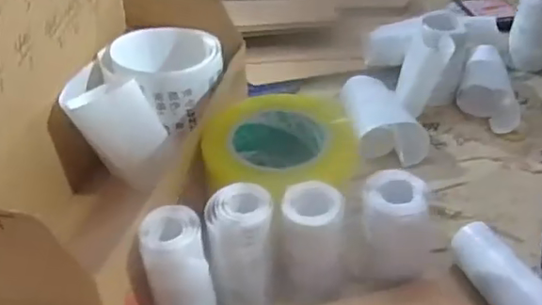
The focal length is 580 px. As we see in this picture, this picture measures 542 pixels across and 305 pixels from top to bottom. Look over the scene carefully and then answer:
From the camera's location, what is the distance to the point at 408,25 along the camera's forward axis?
0.632m

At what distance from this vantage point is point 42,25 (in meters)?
0.487

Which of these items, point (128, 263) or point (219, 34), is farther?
point (219, 34)

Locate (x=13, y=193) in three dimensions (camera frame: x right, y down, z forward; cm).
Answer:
(-20.3, 3.2, 48.9)

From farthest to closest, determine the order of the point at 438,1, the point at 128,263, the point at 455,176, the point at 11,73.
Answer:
the point at 438,1, the point at 455,176, the point at 11,73, the point at 128,263

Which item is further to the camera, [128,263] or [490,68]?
[490,68]

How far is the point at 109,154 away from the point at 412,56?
13.07 inches

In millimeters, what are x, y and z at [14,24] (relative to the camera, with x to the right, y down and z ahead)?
(-192, -97, 455)

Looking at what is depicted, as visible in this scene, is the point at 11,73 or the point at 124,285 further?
the point at 11,73

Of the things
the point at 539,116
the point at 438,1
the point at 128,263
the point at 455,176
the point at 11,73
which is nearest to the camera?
the point at 128,263

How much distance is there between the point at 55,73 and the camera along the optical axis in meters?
0.511

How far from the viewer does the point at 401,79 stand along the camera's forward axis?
653 mm

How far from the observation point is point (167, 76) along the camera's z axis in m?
0.533

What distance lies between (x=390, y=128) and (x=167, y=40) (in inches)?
9.69

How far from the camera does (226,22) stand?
58.7 cm

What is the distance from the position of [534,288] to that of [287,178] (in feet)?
0.668

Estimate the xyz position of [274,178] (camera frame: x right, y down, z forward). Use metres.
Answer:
(0.003, 0.020, 0.467)

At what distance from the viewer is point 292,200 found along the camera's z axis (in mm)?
417

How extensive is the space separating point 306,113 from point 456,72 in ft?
0.806

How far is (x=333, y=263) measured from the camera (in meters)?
0.421

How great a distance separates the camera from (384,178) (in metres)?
0.427

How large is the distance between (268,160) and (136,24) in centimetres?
20.5

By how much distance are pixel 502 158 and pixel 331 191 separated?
26.9cm
